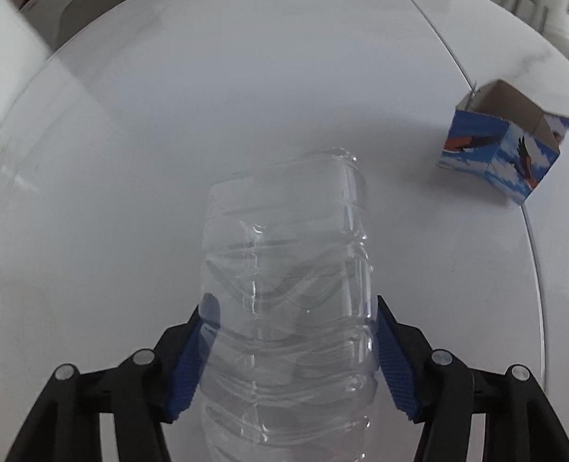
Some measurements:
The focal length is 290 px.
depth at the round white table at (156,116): 21.1 centimeters.
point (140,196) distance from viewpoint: 18.5 centimeters.
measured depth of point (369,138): 16.5 centimeters.
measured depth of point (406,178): 15.2 centimeters.
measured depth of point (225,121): 19.1 centimeters.
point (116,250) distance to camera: 17.5 centimeters.
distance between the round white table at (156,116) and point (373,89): 17.2 centimeters.
